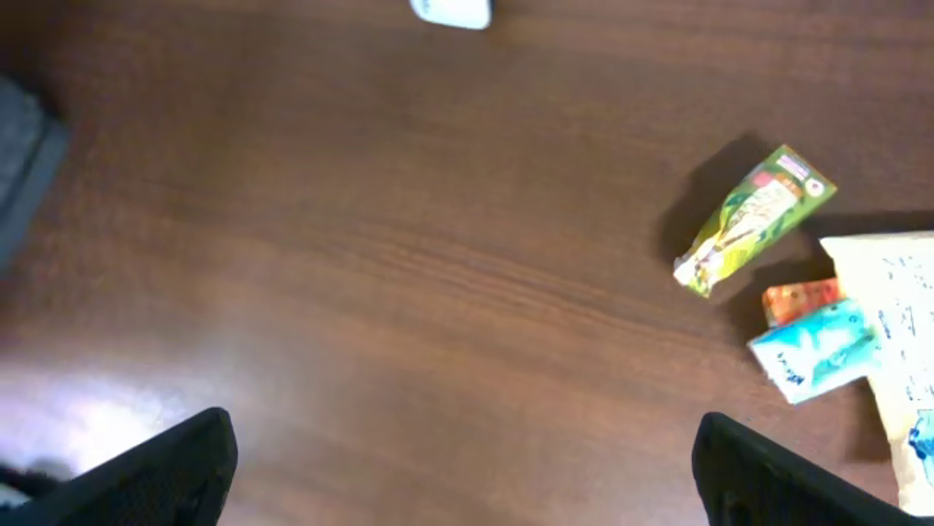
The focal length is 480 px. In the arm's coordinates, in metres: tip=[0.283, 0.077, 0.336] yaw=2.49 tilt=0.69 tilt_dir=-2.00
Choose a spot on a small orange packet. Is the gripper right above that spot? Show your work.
Small orange packet: at (801, 298)
Where the gripper would land: (533, 391)
Error right in the picture: about 0.219 m
Error up in the picture: about 0.076 m
Picture right, in the arm's axes = (cos(yaw), sin(yaw)) = (cos(2.49), sin(2.49)) = (-0.795, 0.606)
Picture up, in the arm's axes = (-sin(yaw), cos(yaw)) = (-0.606, -0.795)
Move = error right * picture right + error up * picture up = 0.219 * (-0.795, 0.606) + 0.076 * (-0.606, -0.795) = (-0.220, 0.072) m
Target = tip + move = (0.283, 0.077) + (-0.220, 0.072) = (0.063, 0.149) m
Distance to move = sqrt((-0.220)^2 + 0.072^2) = 0.231 m
Lined up (within 0.02 m)? 0.231 >= 0.02, so no
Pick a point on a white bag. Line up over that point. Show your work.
White bag: at (893, 313)
Where the gripper would land: (533, 391)
Error right in the picture: about 0.268 m
Error up in the picture: about 0.061 m
Picture right, in the arm's axes = (cos(yaw), sin(yaw)) = (cos(2.49), sin(2.49)) = (-0.795, 0.606)
Picture up, in the arm's axes = (-sin(yaw), cos(yaw)) = (-0.606, -0.795)
Move = error right * picture right + error up * picture up = 0.268 * (-0.795, 0.606) + 0.061 * (-0.606, -0.795) = (-0.250, 0.114) m
Target = tip + move = (0.283, 0.077) + (-0.250, 0.114) = (0.033, 0.191) m
Distance to move = sqrt((-0.250)^2 + 0.114^2) = 0.275 m
Lined up before the move (within 0.02 m)? 0.275 >= 0.02, so no
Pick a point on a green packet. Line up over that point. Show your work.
Green packet: at (752, 219)
Where the gripper would land: (533, 391)
Error right in the picture: about 0.179 m
Error up in the picture: about 0.136 m
Picture right, in the arm's axes = (cos(yaw), sin(yaw)) = (cos(2.49), sin(2.49)) = (-0.795, 0.606)
Picture up, in the arm's axes = (-sin(yaw), cos(yaw)) = (-0.606, -0.795)
Move = error right * picture right + error up * picture up = 0.179 * (-0.795, 0.606) + 0.136 * (-0.606, -0.795) = (-0.225, 0.000) m
Target = tip + move = (0.283, 0.077) + (-0.225, 0.000) = (0.058, 0.077) m
Distance to move = sqrt((-0.225)^2 + 0.000^2) = 0.225 m
Lined up before the move (within 0.02 m)? 0.225 >= 0.02, so no
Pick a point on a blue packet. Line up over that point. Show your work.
Blue packet: at (810, 351)
Where the gripper would land: (533, 391)
Error right in the picture: about 0.207 m
Error up in the picture: about 0.033 m
Picture right, in the arm's axes = (cos(yaw), sin(yaw)) = (cos(2.49), sin(2.49)) = (-0.795, 0.606)
Picture up, in the arm's axes = (-sin(yaw), cos(yaw)) = (-0.606, -0.795)
Move = error right * picture right + error up * picture up = 0.207 * (-0.795, 0.606) + 0.033 * (-0.606, -0.795) = (-0.185, 0.099) m
Target = tip + move = (0.283, 0.077) + (-0.185, 0.099) = (0.098, 0.176) m
Distance to move = sqrt((-0.185)^2 + 0.099^2) = 0.210 m
Lined up before the move (within 0.02 m)? 0.210 >= 0.02, so no
